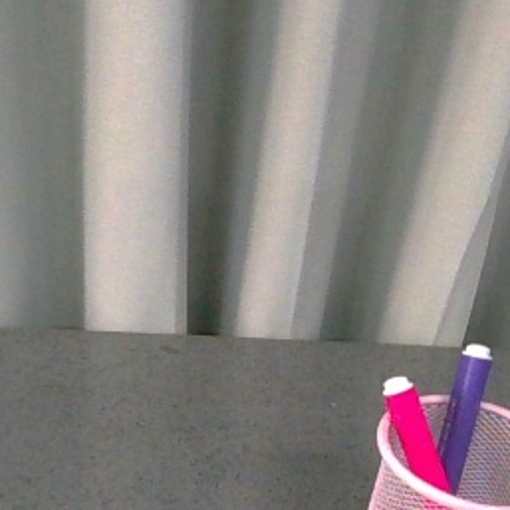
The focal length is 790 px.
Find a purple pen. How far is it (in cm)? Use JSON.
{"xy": [477, 362], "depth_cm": 36.2}
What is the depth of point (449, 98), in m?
0.570
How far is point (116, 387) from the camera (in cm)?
59.5
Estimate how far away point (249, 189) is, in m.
0.620
